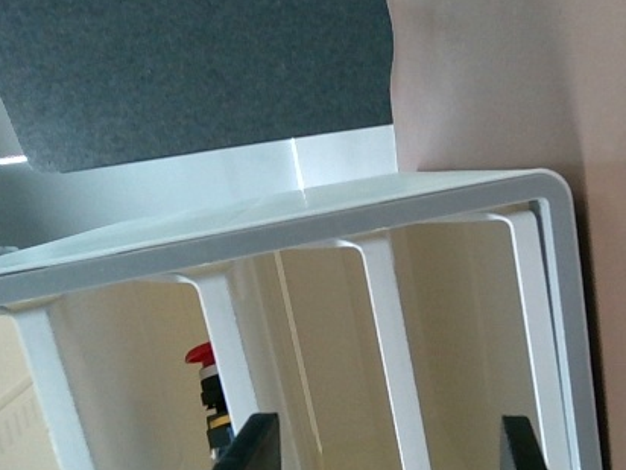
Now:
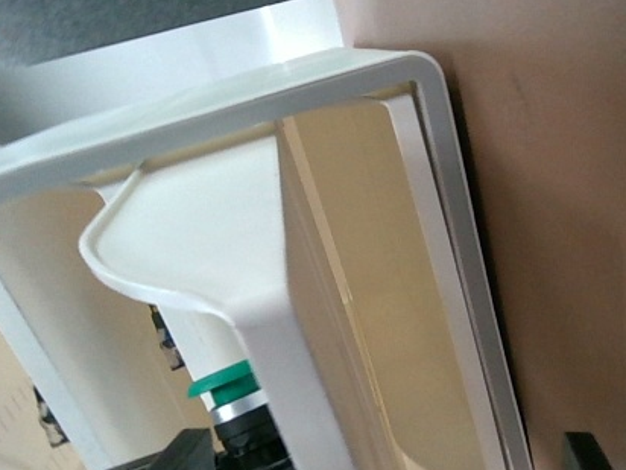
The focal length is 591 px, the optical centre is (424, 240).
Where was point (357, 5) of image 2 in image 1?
[434, 132]
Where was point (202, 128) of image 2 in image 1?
[321, 226]
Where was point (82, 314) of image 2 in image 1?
[133, 424]
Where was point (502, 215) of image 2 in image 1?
out of view
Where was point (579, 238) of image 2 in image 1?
out of view
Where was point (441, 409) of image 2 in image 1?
out of view
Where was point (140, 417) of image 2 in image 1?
out of view
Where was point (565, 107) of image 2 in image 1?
out of view
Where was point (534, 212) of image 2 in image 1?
out of view
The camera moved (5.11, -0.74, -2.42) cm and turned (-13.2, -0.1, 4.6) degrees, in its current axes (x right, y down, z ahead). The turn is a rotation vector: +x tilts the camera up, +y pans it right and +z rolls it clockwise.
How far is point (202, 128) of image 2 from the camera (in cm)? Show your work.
Same point in image 1: (321, 226)
Lens distortion: small
With the camera's turn undone = (321, 226) rotated by (13.2, 0.1, -4.6) degrees = (312, 95)
Parallax in x = 312 - 202 = 110 px
Pixels from centre = 312 - 424 = -112 px
Depth = (focal length * move right - pixels from centre * move ahead) / parallax = (591 * 5.11 - (-112) * (-2.42)) / 110 = (3020.01 - 271.04) / 110 = 2748.97 / 110 = 25.0 cm
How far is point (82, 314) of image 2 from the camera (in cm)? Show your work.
Same point in image 1: (133, 424)
Lens distortion: small
With the camera's turn undone = (133, 424) rotated by (13.2, 0.1, -4.6) degrees = (157, 304)
Parallax in x = 157 - 82 = 75 px
Pixels from centre = 157 - 424 = -267 px
Depth = (focal length * move right - pixels from centre * move ahead) / parallax = (591 * 5.11 - (-267) * (-2.42)) / 75 = (3020.01 - 646.14) / 75 = 2373.87 / 75 = 31.7 cm
